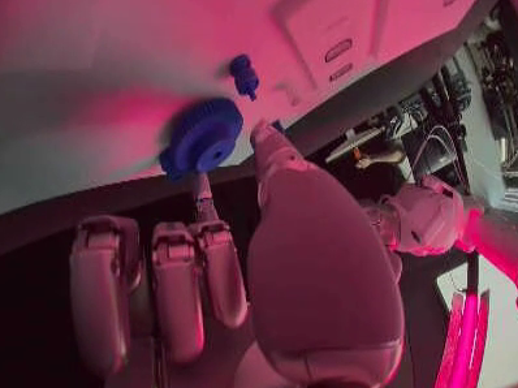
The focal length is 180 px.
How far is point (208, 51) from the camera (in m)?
0.074
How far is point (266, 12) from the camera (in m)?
0.064
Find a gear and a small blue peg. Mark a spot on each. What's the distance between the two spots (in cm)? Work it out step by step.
Gear: at (201, 137), depth: about 11.9 cm
Small blue peg: at (244, 77), depth: about 9.0 cm
Difference across the image: about 3.7 cm
Depth difference = 11.9 - 9.0 = 2.9 cm
Total distance = sqrt(difference across the image^2 + depth difference^2) = sqrt(3.7^2 + 2.9^2) = 4.7 cm
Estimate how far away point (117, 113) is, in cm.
7.4
